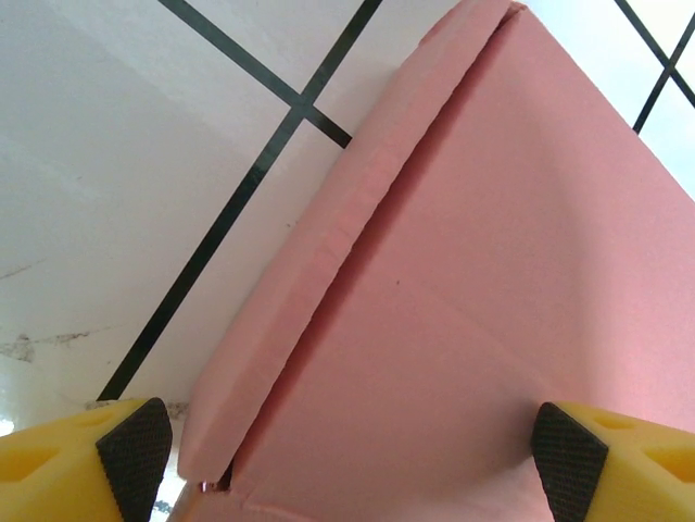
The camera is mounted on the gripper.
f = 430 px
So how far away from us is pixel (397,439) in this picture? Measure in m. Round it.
0.09 m
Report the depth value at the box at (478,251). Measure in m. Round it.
0.10 m
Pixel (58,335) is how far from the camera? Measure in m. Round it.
0.09 m
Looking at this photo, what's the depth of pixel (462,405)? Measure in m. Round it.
0.10 m
